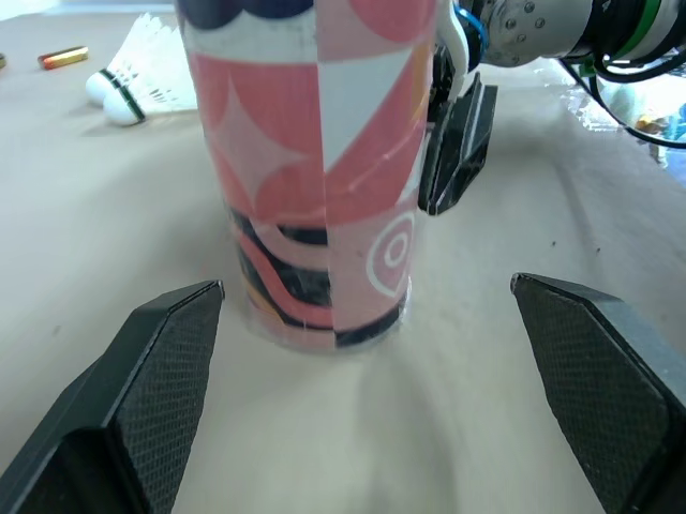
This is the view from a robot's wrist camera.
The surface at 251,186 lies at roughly 10.6 centimeters from the camera.
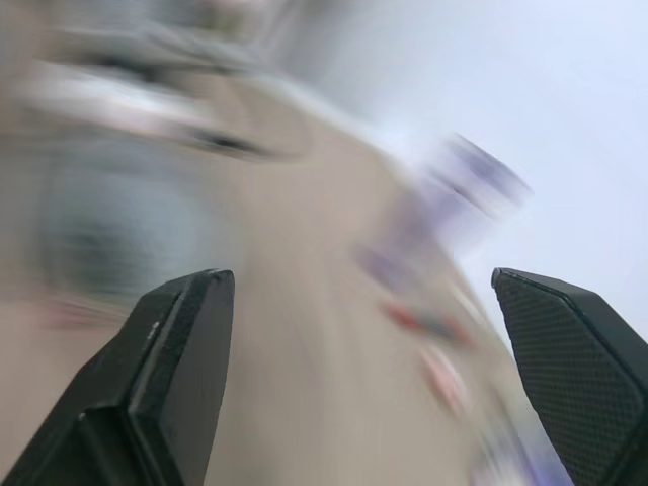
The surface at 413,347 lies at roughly 44.0 centimeters from the camera.
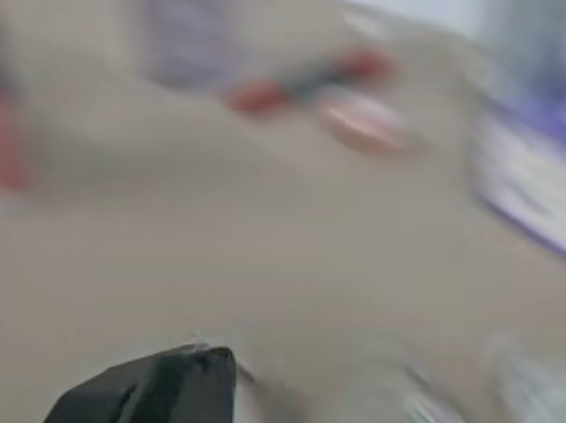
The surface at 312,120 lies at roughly 48.5 centimeters from the camera.
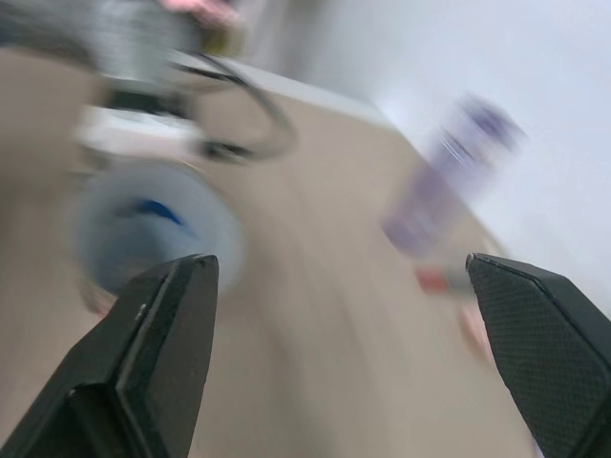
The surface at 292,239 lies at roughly 40.2 centimeters from the camera.
